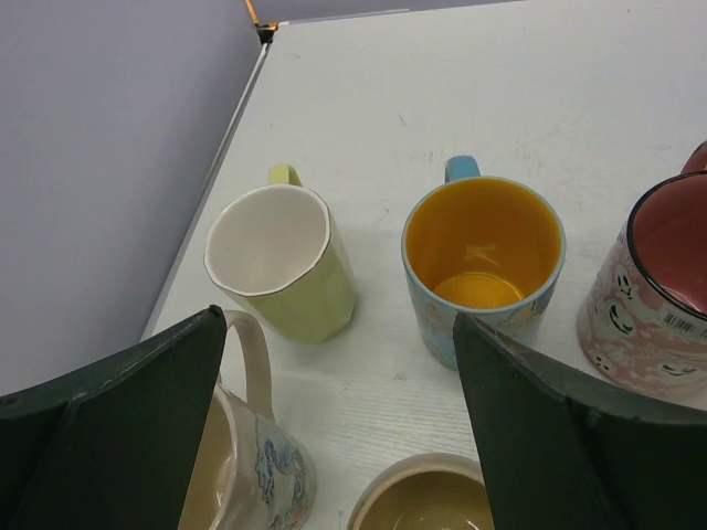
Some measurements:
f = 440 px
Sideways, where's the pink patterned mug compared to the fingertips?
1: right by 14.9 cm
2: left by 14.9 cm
1: right by 14.9 cm

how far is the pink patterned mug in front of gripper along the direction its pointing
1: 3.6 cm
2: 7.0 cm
1: 3.6 cm

